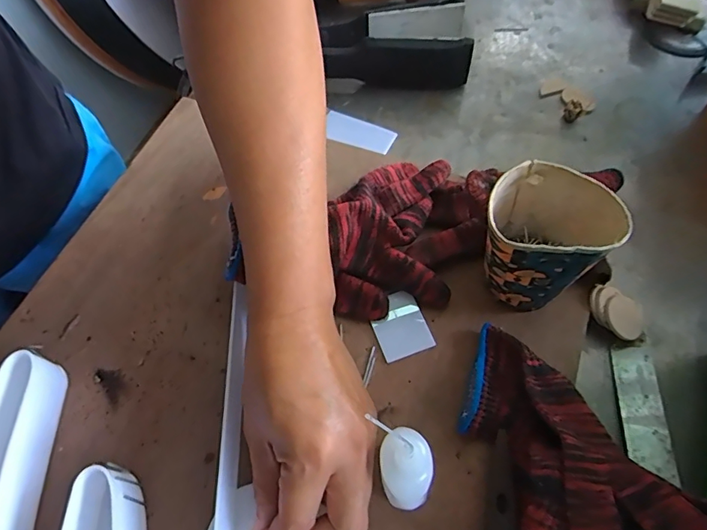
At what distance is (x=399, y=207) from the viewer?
1.267 feet

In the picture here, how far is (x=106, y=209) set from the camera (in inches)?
16.84

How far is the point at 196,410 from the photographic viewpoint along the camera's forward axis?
13.41 inches

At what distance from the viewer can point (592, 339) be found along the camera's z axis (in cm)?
36.5

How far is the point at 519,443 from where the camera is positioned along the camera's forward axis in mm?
302

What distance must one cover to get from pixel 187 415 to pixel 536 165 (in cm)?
29.6

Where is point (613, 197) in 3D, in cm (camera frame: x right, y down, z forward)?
(16.1, -4.2, 29.5)

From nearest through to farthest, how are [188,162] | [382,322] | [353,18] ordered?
1. [382,322]
2. [188,162]
3. [353,18]

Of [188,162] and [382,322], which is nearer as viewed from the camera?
[382,322]

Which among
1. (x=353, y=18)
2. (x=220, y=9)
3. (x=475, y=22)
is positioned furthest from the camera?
(x=475, y=22)

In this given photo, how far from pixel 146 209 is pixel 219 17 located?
216 millimetres

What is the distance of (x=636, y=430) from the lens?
12.87 inches

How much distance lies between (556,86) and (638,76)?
4.03 inches

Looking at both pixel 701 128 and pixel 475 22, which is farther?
pixel 475 22

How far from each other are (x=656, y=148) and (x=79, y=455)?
0.549 metres

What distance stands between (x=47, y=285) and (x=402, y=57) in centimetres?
38.7

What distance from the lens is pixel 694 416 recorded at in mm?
337

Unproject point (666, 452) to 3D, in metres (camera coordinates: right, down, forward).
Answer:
(0.206, 0.123, 0.314)

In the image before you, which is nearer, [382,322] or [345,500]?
[345,500]

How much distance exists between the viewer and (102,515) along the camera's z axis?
10.88 inches

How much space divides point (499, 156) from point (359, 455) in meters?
0.318

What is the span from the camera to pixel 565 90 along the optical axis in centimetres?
48.9

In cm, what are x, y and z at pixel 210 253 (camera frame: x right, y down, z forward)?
(-12.1, -1.0, 40.4)
